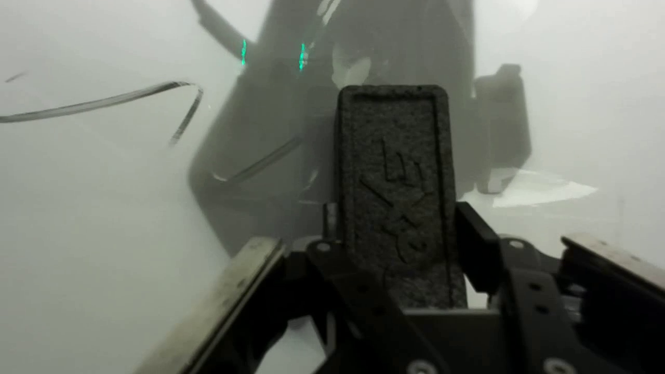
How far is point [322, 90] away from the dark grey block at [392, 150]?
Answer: 7.3cm
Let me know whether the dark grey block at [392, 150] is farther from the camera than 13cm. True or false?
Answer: true
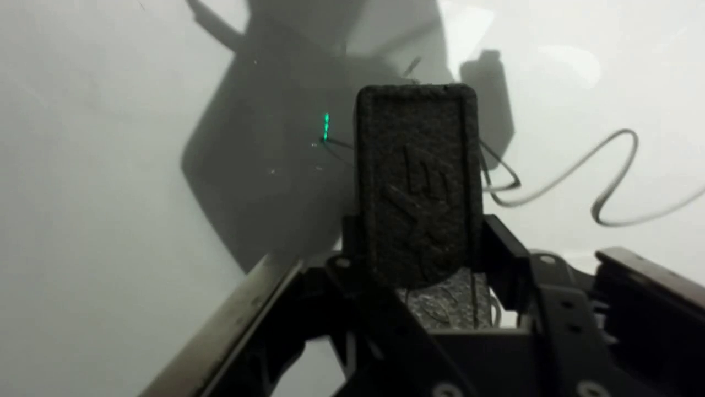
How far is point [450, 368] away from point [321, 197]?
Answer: 16.9cm
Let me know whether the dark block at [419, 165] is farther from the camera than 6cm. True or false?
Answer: true
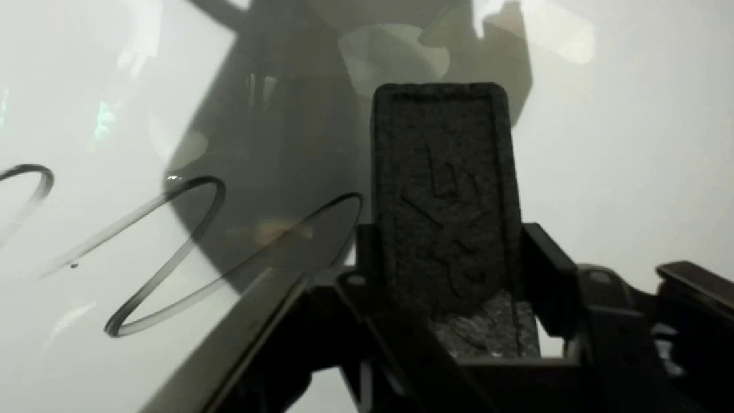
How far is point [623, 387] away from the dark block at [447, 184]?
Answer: 9.0cm
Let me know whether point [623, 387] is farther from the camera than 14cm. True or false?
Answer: false
